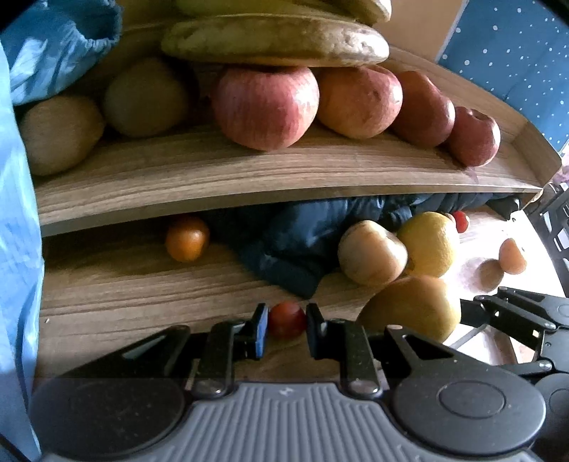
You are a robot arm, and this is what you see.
### I want to know how far the small red cherry tomato at pixel <286, 317> is from the wooden tabletop at pixel <142, 284>. Report lengths in centimeters. Roughly is fine. Write numbers in words.
eleven centimetres

### Could you estimate how far the small orange fruit at pixel <186, 239> is from the camera in centimeters? Roughly is fine. Write numbers in words.
seventeen centimetres

### What is the distance between the camera and the surface at <323, 244> in centimeters? Roughly is fine. Write numbers in words.
eighteen centimetres

### How far back from the small red cherry tomato at pixel <286, 317> is the wooden tabletop at pixel <142, 284> along the optical axis in centimeters? Roughly is fine. Write numbers in words.
three centimetres

### Which is the closer of the two, the surface at <293, 21> or the surface at <146, 197>?
the surface at <293, 21>

### Let me know the depth of the surface at <379, 121>. Report lengths in centimeters. Roughly is fine. Write numbers in words.
sixteen centimetres

### Which would the camera see as farther away: the surface at <388, 319> or the surface at <196, 272>?
the surface at <196, 272>

